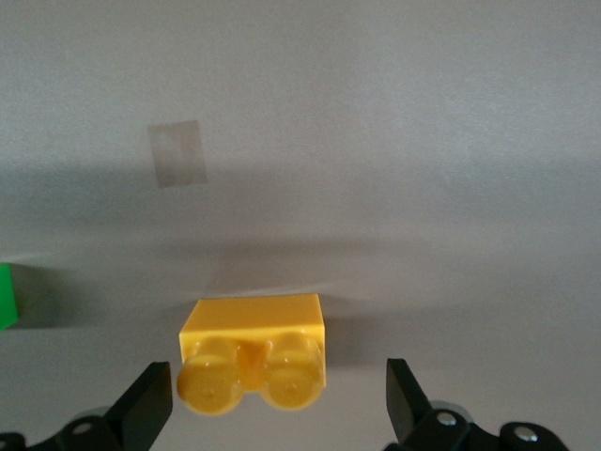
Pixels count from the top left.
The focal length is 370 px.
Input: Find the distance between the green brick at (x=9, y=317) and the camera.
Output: 7.0 in.
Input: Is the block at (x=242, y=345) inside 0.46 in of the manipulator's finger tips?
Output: No.
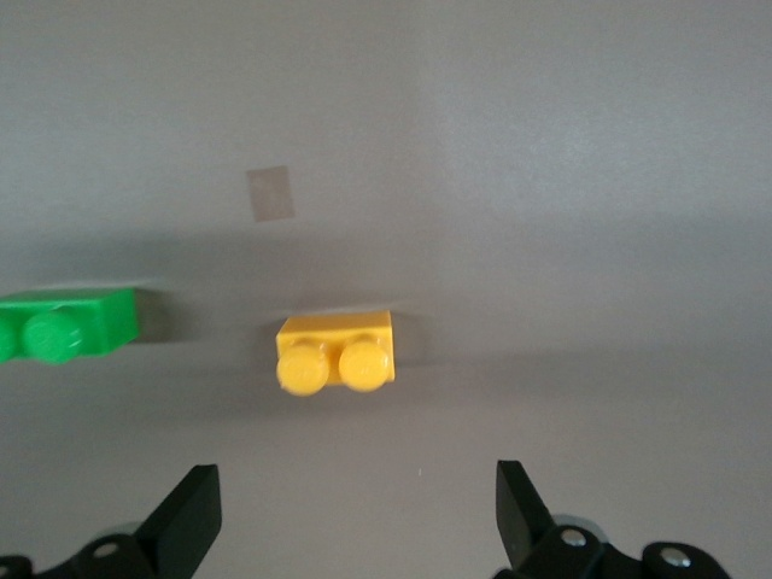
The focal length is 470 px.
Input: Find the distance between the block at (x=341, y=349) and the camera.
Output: 9.9 in.
